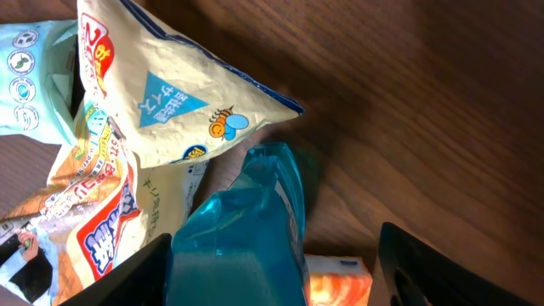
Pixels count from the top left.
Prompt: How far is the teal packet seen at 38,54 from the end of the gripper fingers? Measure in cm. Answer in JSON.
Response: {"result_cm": 16.7}

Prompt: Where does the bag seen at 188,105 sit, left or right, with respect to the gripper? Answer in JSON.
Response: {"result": "left"}

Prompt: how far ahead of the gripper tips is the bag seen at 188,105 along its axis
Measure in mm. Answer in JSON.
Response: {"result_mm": 53}

